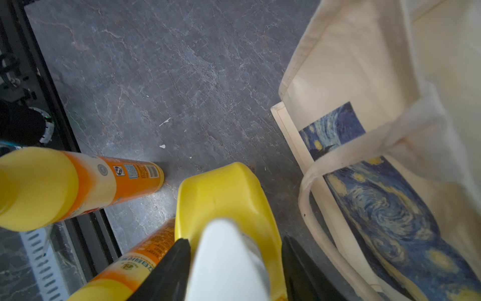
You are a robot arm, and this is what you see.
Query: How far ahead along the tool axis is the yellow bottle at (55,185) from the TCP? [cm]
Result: about 2.9 cm
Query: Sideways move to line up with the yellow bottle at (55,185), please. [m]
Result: 0.124 m left
